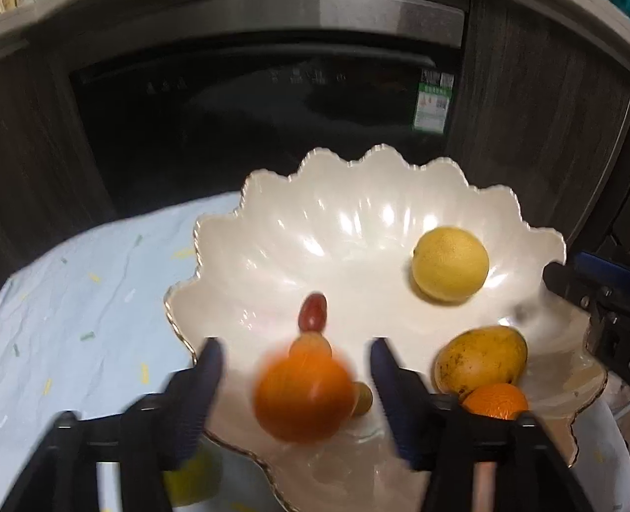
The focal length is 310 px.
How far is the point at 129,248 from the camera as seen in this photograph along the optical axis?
26.6cm

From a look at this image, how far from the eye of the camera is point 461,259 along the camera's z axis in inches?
7.66

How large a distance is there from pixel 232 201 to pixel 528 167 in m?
0.428

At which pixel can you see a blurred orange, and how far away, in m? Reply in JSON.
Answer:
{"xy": [305, 397], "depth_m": 0.112}

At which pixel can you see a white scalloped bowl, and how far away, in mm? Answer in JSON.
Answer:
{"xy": [349, 167], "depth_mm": 264}

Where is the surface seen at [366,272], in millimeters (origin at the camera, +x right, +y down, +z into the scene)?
(42, 13, 246)

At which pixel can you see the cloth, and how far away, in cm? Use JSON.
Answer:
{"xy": [77, 301], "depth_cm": 21.7}

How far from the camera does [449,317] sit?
0.217 meters

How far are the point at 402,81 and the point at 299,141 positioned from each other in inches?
6.52

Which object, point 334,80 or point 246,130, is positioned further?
point 246,130

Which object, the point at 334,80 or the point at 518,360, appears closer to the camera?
the point at 518,360

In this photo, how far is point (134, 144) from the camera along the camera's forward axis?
424mm

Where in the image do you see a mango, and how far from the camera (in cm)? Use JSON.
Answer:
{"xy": [481, 360], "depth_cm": 15.4}

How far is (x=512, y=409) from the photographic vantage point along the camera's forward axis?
0.116 meters

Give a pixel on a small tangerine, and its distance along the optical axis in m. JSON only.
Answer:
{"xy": [495, 402], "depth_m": 0.121}

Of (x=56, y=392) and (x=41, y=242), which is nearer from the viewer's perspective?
(x=56, y=392)

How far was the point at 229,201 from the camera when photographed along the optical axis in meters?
0.317

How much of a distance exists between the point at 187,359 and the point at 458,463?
0.189 metres

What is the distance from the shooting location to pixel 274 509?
0.129 meters

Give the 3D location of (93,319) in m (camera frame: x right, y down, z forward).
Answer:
(-0.188, 0.053, 0.206)

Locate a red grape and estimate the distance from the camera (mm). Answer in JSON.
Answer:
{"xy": [312, 313], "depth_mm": 199}

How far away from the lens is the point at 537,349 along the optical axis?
17.4 centimetres

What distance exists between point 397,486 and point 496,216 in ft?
0.742
